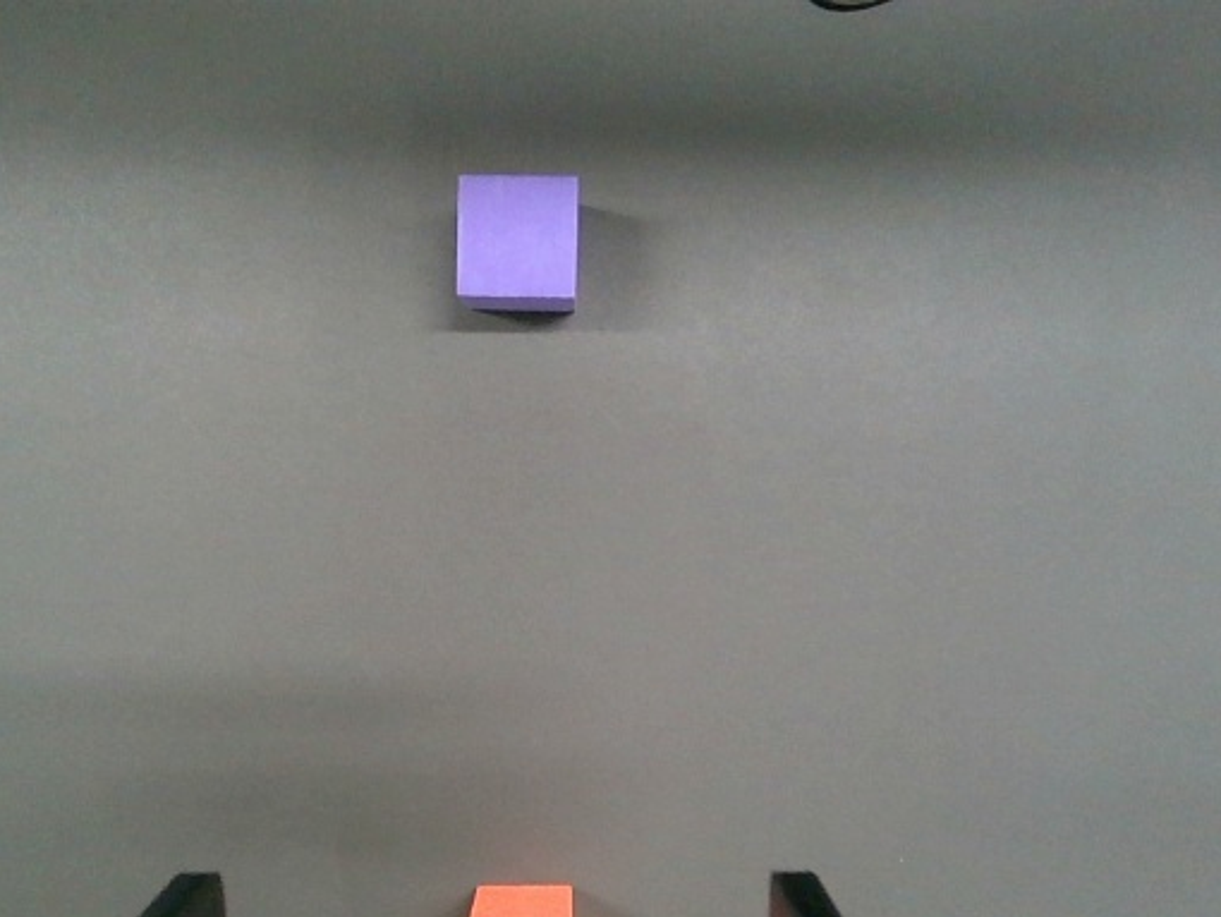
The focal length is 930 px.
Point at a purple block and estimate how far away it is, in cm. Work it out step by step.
Position in the image: (515, 216)
Opposite edges: (458, 244), (575, 244)
Apparent size = 575 - 458 = 117 px
Actual size: about 6.0 cm
Distance from the camera = focal length * actual size / apparent size = 930 * 6.0 / 117 = 47.7 cm
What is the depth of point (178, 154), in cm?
52.2
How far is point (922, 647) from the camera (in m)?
0.552
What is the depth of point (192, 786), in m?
0.586
